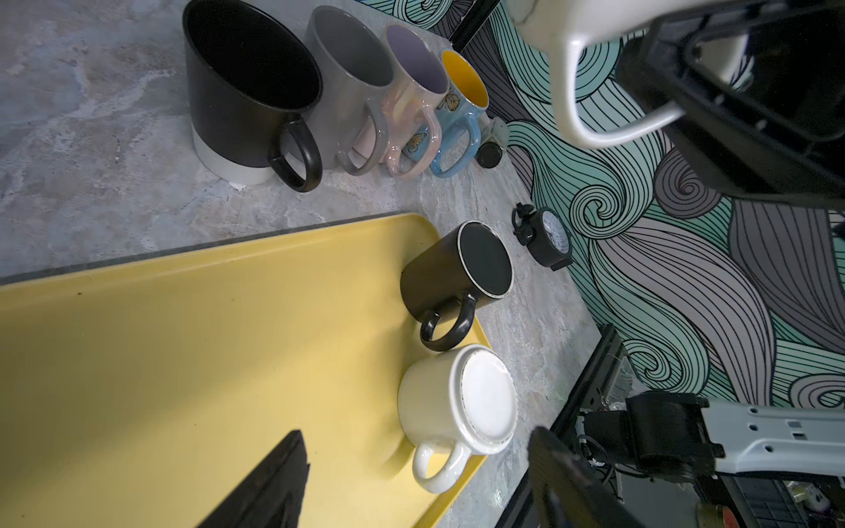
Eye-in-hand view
Q1. In standard image coordinates, where y grows downward, which of the blue mug at (464, 103) or the black mug at (459, 276) has the larger y value?
1: the blue mug 2: the black mug
A1. 2

Q2. For which would a laser rangefinder at the camera measure a longer light flight time: the blue mug at (464, 103) or the white mug at (456, 389)?
1: the blue mug 2: the white mug
A2. 1

Q3. Leaving out the nearer of the blue mug at (464, 103) and the white mug at (456, 389) to the camera, is the white mug at (456, 389) the one left?
1: yes 2: no
A3. 2

